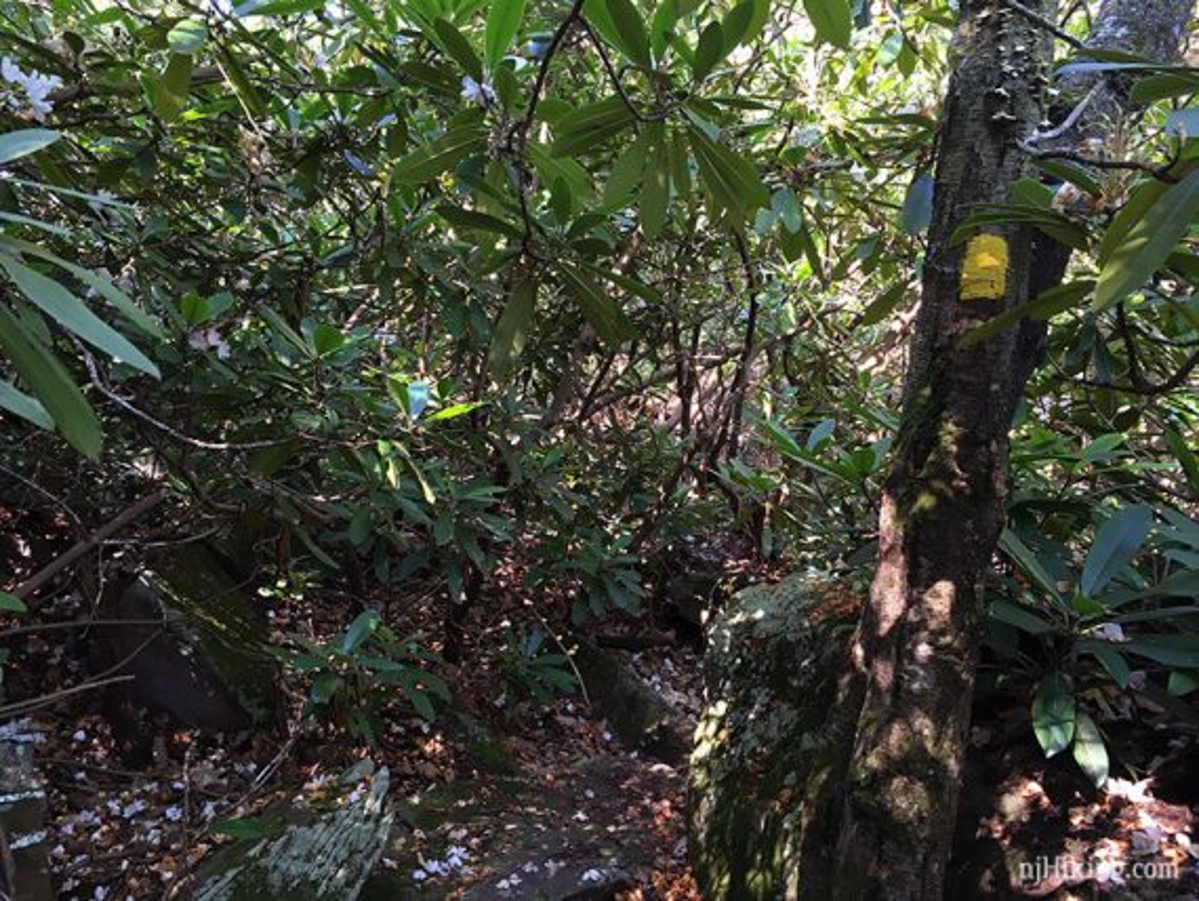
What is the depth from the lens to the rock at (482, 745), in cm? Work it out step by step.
Edge pixels: (448, 719), (514, 772)
Actual span parallel to the image plane ≈ 29.1 cm
Span in pixels = √((514 - 448)² + (772 - 719)²) = 85 px
Focal length ≈ 790 px
Depth = focal length · actual span / span in pixels = 790 · 29.1 / 85 = 270.5 cm
